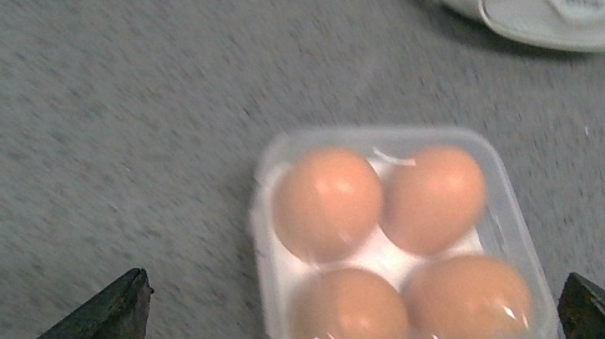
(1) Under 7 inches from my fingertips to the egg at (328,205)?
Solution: Yes.
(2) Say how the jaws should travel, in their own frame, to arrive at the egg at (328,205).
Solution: Left by 0.1 inches, then down by 0.9 inches, then forward by 2.8 inches.
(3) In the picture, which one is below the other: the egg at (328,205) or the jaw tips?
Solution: The jaw tips.
